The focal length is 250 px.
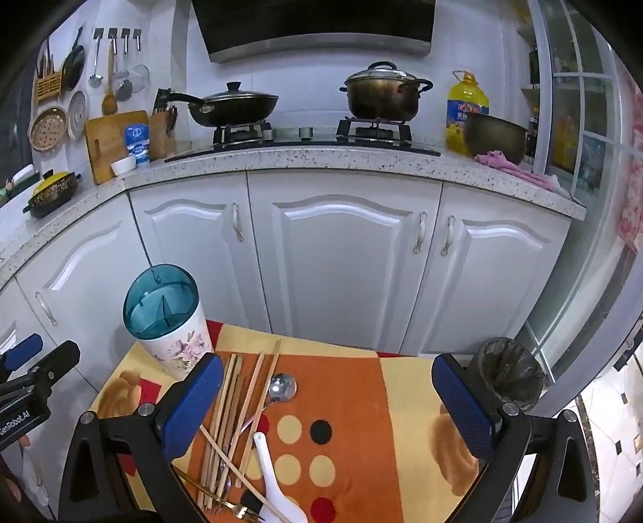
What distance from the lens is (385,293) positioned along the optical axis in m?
0.67

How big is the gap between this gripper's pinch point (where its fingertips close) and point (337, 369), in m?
0.24

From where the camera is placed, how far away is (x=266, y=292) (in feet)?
2.42

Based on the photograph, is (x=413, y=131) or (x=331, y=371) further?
(x=413, y=131)

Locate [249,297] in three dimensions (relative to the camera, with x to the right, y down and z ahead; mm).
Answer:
(-235, 37, 758)

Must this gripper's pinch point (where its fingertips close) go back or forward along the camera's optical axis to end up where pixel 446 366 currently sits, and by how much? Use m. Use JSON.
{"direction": "back", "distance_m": 0.037}

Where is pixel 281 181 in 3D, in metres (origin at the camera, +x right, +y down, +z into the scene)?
(-0.097, -0.234, 0.520)

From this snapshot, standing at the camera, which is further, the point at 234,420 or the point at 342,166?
the point at 342,166

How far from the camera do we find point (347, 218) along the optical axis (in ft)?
1.81

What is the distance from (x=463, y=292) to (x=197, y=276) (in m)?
0.82

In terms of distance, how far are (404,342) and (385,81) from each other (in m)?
0.81

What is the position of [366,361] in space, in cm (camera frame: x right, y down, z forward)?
(6.4, 11.6, 36.1)

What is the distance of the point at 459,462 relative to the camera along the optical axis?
0.717 feet

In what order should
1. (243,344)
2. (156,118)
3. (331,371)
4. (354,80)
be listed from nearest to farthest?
(331,371) < (243,344) < (354,80) < (156,118)

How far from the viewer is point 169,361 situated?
27.8 cm

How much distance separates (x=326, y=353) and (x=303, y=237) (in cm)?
32.2

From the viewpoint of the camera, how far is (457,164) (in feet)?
1.35

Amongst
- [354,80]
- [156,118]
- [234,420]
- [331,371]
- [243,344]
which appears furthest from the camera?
[156,118]

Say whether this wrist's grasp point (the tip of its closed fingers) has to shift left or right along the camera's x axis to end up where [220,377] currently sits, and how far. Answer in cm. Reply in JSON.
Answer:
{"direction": "left", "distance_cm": 4.9}

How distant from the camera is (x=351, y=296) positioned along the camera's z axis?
693 millimetres

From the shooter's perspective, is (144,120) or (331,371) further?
(144,120)

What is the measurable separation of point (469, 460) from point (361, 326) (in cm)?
55.6

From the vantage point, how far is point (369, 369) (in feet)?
1.14

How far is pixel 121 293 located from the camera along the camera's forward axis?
608mm

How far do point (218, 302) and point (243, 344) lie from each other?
477 millimetres

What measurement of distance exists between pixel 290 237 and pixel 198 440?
48.9cm

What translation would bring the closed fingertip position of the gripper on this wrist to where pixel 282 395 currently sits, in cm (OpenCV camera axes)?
(-5.5, 10.9, 17.2)
